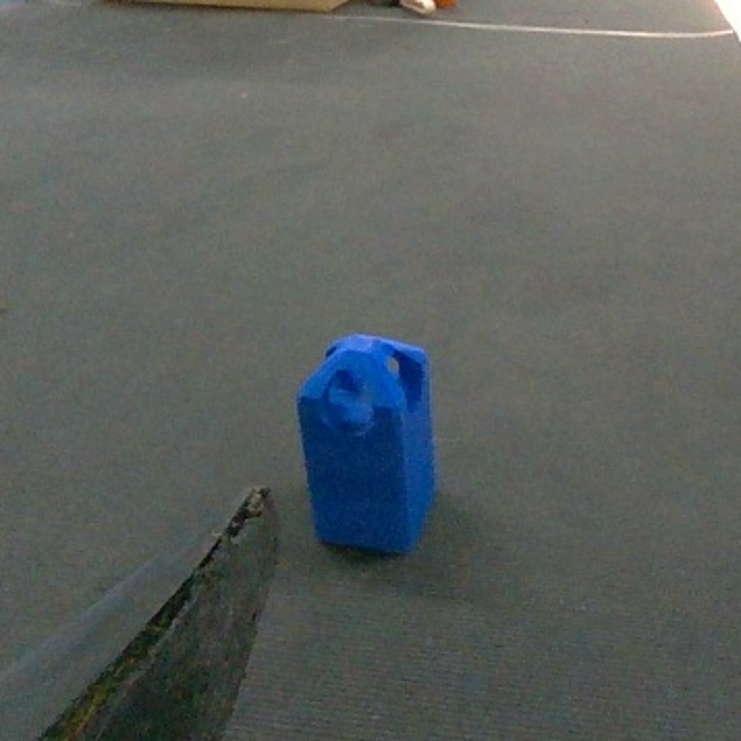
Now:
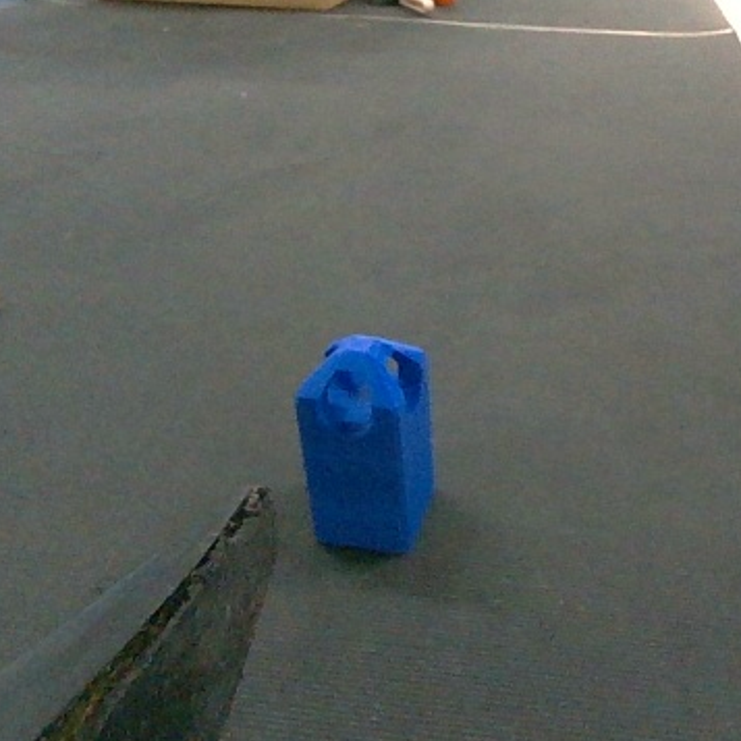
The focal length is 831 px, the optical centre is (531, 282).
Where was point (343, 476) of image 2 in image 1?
[345, 475]
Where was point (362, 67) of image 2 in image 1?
[363, 68]
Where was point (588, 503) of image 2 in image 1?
[589, 502]
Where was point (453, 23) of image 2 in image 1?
[454, 24]
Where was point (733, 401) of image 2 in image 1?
[734, 401]
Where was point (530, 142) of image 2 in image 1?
[531, 142]
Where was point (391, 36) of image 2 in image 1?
[392, 37]
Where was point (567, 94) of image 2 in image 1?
[568, 95]
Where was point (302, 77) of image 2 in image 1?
[303, 78]
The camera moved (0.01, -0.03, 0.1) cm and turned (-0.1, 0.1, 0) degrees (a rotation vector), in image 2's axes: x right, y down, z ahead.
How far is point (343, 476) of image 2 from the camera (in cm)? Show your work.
Match in image 1: (345, 475)
Lens distortion: small
With the camera's turn undone = (345, 475) rotated by (0.1, -0.1, 0) degrees = (344, 474)
Parallax in y = 474 - 476 = -2 px, too small to triangulate
Depth ≈ 34.9 cm
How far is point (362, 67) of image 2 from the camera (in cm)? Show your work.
Match in image 1: (363, 68)
Lens distortion: small
With the camera's turn undone = (363, 68) rotated by (0.1, -0.1, 0) degrees = (361, 66)
Parallax in x = 361 - 362 = -1 px, too small to triangulate
Depth ≈ 115.1 cm
